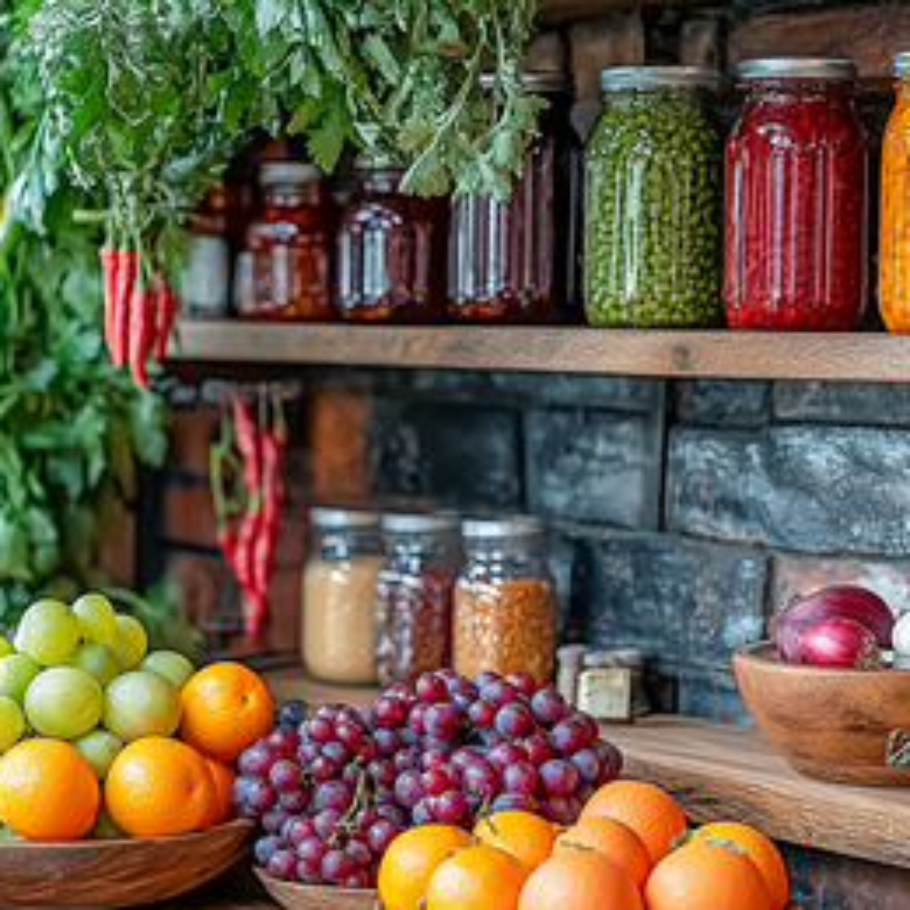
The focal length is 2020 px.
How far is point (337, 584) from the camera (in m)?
2.012
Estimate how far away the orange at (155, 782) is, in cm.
157.6
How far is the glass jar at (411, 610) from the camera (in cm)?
194.6
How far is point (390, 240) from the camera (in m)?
1.873
